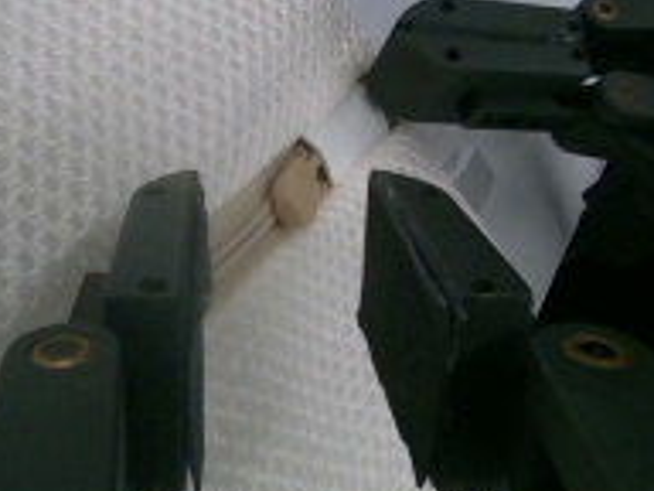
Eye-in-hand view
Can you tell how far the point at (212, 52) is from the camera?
roughly 5.2 inches
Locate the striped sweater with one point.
I can't see the striped sweater here.
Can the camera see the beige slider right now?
yes
